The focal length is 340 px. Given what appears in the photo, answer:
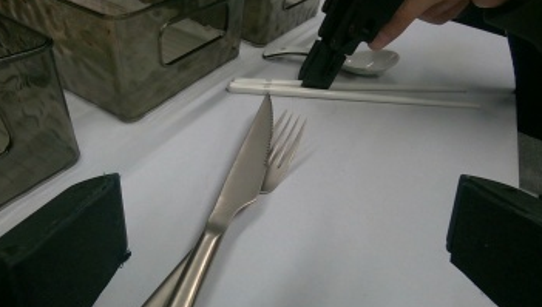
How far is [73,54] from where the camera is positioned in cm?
22.5

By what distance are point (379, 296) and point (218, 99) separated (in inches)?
7.42

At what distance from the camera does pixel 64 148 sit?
0.635ft

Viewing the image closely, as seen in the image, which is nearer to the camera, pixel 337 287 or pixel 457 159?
pixel 337 287

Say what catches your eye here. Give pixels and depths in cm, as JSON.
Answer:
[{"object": "steel knife", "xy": [241, 170], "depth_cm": 20.5}]

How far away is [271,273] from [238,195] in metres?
0.047

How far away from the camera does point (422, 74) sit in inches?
14.69

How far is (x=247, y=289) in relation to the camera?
0.543 feet

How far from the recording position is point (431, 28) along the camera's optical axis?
483 millimetres

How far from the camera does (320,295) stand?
17.0cm

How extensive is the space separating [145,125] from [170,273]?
120 mm

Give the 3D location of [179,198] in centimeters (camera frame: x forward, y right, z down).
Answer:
(20.0, -5.5, 2.7)

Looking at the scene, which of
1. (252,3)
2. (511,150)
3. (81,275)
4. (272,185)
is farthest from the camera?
(252,3)

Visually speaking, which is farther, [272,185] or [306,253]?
[272,185]

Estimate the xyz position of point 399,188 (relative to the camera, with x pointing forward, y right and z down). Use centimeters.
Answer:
(23.8, 8.9, 2.5)

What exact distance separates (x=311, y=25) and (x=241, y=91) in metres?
0.184

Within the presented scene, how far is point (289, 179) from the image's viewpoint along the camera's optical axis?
8.92 inches

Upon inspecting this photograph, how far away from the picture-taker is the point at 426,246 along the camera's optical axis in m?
0.205
